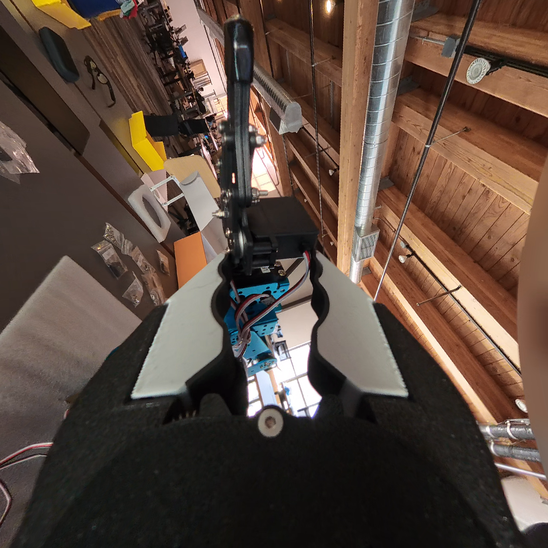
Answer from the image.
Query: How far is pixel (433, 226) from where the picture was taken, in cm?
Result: around 289.8 centimeters
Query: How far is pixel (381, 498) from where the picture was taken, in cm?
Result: around 4.1 centimeters
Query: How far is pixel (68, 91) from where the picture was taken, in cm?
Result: around 44.0 centimeters
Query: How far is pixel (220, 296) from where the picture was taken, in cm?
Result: around 9.8 centimeters
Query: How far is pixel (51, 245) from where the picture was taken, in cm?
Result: around 28.2 centimeters
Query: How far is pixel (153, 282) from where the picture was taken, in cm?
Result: around 47.7 centimeters
